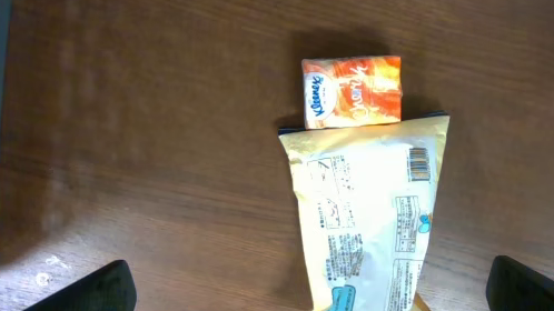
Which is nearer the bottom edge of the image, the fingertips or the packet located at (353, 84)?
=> the fingertips
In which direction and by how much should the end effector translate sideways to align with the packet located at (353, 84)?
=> 3.0 cm to the right
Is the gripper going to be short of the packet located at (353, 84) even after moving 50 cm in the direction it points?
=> nope
